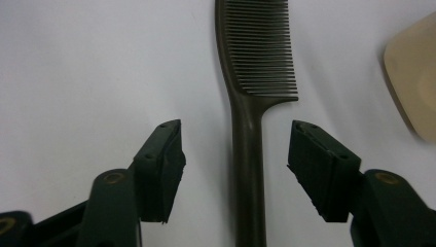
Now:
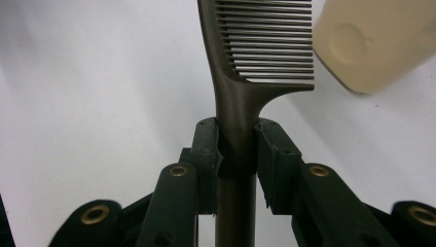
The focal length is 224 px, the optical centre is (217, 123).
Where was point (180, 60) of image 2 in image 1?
[199, 48]
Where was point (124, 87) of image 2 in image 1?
[116, 77]
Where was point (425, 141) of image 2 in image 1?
out of view
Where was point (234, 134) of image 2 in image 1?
moved
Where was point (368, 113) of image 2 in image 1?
[428, 167]
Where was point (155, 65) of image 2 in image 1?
[163, 49]
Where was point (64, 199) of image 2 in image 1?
hidden
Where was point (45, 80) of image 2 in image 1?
out of view
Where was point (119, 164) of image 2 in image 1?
hidden
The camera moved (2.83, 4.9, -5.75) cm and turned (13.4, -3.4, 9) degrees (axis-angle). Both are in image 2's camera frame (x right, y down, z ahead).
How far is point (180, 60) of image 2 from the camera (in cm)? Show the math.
In image 1: (199, 48)
Lens distortion: small
Without the rotation = (199, 48) rotated by (-13.4, 3.4, -9) degrees = (206, 105)
Disparity in y = 105 - 60 = 45 px
Pixels from centre = 105 - 123 = -18 px
Depth = (focal length * move down - pixels from centre * move ahead) / disparity = (224 * 4.9 - (-18) * (-5.75)) / 45 = (1097.6 - 103.5) / 45 = 994.1 / 45 = 22.1 cm
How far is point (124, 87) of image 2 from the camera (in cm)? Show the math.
In image 1: (116, 77)
Lens distortion: small
Without the rotation = (116, 77) rotated by (-13.4, 3.4, -9) degrees = (131, 145)
Disparity in y = 145 - 87 = 58 px
Pixels from centre = 145 - 123 = 22 px
Depth = (focal length * move down - pixels from centre * move ahead) / disparity = (224 * 4.9 - 22 * (-5.75)) / 58 = (1097.6 - (-126.5)) / 58 = 1224.1 / 58 = 21.1 cm
